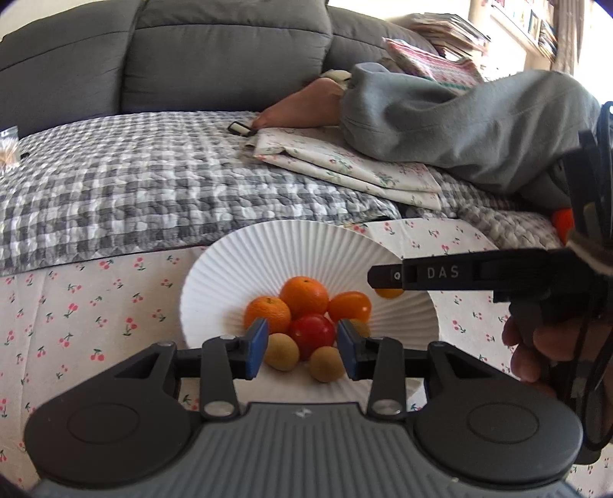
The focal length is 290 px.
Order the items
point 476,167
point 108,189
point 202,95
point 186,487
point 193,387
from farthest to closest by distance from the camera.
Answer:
point 202,95
point 476,167
point 108,189
point 193,387
point 186,487

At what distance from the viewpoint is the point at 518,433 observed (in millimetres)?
41

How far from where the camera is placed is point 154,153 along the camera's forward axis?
351 mm

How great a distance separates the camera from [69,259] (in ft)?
0.80

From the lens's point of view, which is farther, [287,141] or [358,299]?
[287,141]

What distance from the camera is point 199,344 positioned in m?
0.18

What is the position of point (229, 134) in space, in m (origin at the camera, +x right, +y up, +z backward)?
(-0.143, 0.240, -0.508)

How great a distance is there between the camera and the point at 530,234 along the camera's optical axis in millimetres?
355

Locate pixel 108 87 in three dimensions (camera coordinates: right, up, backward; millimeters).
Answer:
(-528, 463, -536)

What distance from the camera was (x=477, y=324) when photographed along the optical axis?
0.900ft

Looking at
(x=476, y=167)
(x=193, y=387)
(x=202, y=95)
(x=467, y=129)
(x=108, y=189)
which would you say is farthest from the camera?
(x=202, y=95)

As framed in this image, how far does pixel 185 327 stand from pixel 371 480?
0.17 metres

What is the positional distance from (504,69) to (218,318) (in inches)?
73.88

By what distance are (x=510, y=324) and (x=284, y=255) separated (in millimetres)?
210

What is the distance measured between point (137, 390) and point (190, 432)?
0.02 meters

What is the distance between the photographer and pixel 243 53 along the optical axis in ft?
1.98

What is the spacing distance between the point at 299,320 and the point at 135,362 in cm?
14.4

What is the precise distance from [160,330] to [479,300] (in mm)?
350

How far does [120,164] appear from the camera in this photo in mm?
310

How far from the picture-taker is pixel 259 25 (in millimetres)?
598

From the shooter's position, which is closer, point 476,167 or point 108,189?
point 108,189

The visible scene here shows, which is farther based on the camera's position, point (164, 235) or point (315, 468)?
point (164, 235)

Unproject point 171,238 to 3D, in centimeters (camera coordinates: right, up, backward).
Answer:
(-14.5, 2.1, -29.1)
